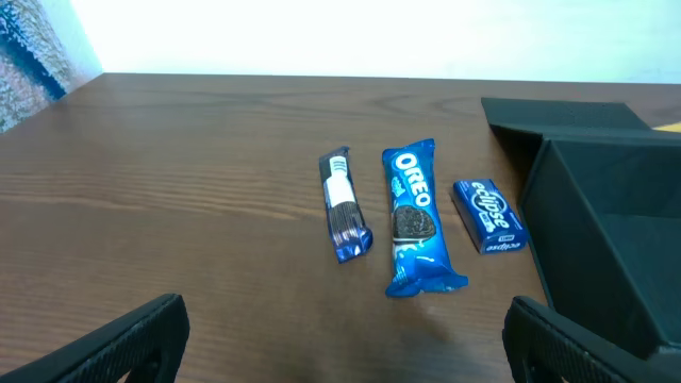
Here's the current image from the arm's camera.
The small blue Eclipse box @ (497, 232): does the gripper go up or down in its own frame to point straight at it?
down
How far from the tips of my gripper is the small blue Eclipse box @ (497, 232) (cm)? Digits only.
23.0
